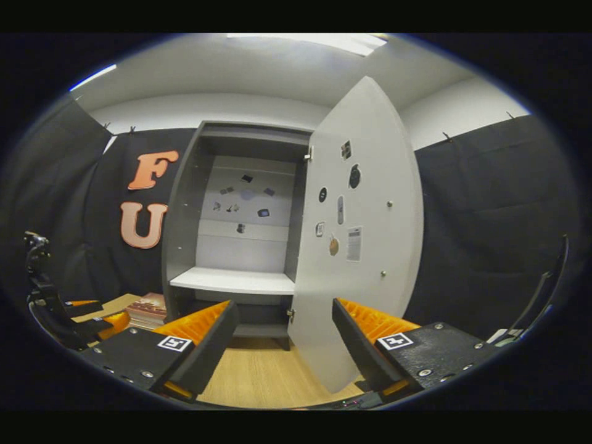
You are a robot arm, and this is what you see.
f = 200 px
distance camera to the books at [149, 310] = 22 in.
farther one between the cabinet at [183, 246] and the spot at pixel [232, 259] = The spot at pixel [232, 259].
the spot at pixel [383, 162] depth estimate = 9 in.
